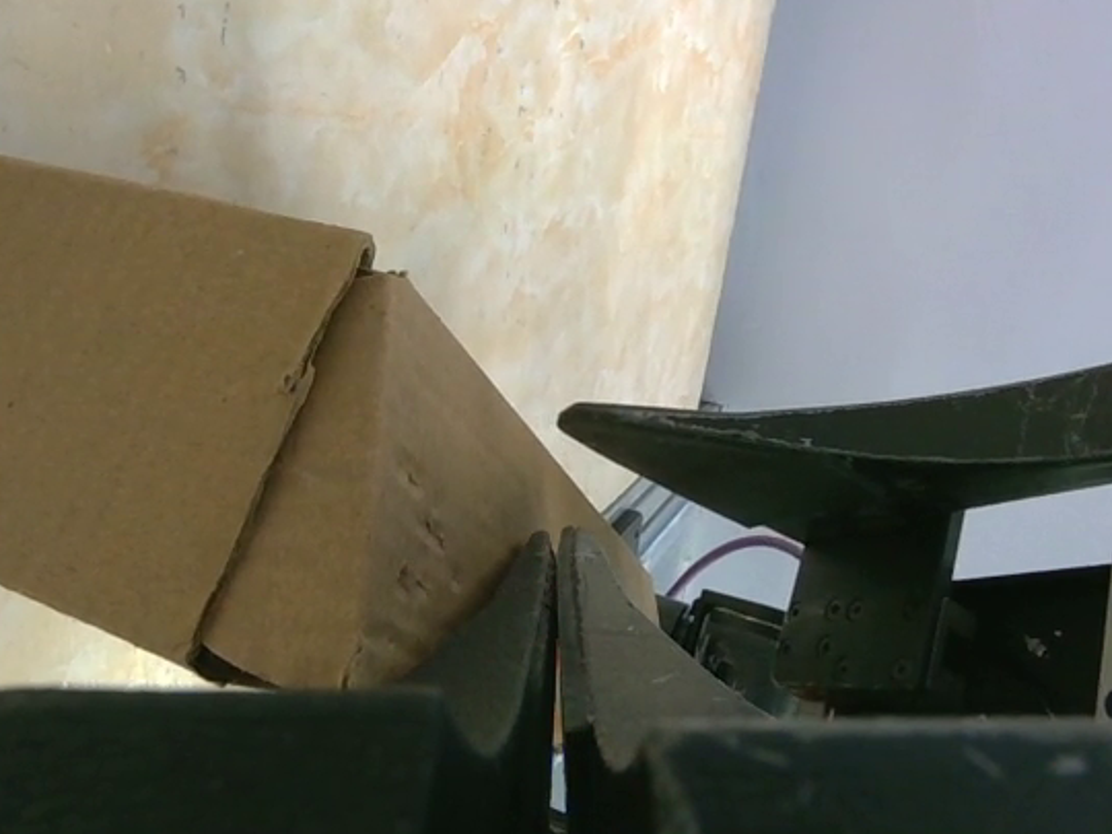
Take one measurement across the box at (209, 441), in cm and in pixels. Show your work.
Physical span ~ 5.0 cm
Endpoints: (123, 636), (308, 223)
Apparent span = sqrt((308 - 123)**2 + (636 - 223)**2) = 453 px
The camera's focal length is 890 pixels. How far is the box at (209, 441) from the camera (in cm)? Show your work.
Depth = focal length * physical span / apparent span = 890 * 5.0 / 453 = 9.8 cm
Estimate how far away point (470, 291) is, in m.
0.31
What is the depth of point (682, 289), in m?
0.57
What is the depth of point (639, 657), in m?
0.09
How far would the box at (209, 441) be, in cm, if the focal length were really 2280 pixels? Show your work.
Depth = focal length * physical span / apparent span = 2280 * 5.0 / 453 = 25.2 cm
